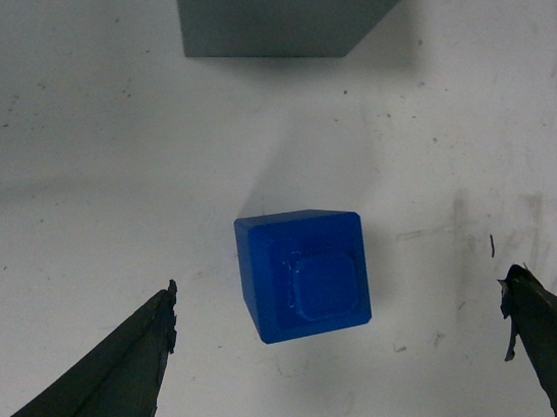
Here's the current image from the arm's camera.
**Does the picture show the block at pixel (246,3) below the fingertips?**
No.

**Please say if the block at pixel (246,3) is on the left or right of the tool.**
left

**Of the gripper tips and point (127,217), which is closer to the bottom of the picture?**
The gripper tips.

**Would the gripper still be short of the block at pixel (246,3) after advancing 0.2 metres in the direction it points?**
No.

